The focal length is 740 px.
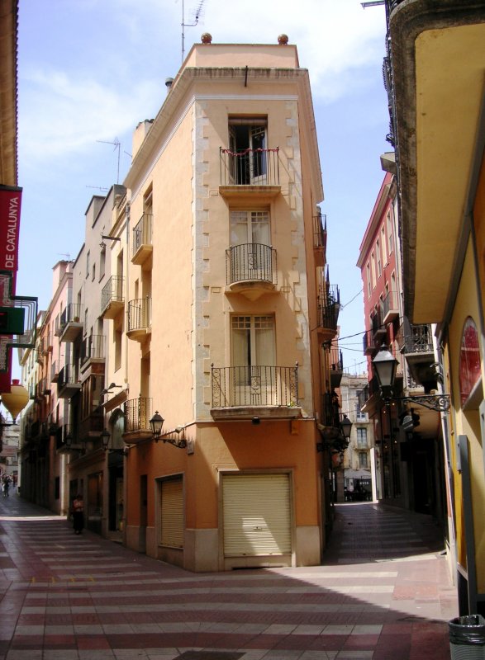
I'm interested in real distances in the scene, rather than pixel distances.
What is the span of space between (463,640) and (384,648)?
10.9 ft

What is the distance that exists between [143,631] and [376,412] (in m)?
28.6

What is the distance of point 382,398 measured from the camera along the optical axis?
37.4 ft

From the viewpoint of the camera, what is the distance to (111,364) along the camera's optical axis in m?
29.4

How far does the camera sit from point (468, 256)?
7977mm

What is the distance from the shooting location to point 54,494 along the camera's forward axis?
4459 cm

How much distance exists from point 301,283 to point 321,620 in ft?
33.3

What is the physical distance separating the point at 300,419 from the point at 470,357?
10.0 metres

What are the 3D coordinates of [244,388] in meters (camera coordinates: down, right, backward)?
(1.46, 0.06, -18.55)

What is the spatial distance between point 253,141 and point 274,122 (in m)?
0.84

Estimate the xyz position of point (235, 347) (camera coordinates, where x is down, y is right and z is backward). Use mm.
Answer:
(456, -170, -19062)

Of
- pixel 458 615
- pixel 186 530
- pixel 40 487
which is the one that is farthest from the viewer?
pixel 40 487

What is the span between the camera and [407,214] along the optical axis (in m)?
7.39

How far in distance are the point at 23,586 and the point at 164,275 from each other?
32.7 ft

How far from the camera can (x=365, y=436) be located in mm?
77500

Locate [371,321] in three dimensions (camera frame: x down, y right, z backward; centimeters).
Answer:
(-45, 674, -3878)

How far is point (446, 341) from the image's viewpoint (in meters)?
11.9

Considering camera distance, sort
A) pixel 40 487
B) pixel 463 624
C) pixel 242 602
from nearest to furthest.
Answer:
pixel 463 624 → pixel 242 602 → pixel 40 487

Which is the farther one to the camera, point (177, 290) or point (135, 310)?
point (135, 310)

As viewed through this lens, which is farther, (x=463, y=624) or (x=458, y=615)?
(x=458, y=615)

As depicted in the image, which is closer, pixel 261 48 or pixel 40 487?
pixel 261 48

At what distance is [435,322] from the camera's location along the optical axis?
38.5 feet

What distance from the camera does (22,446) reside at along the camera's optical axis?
62.2 meters
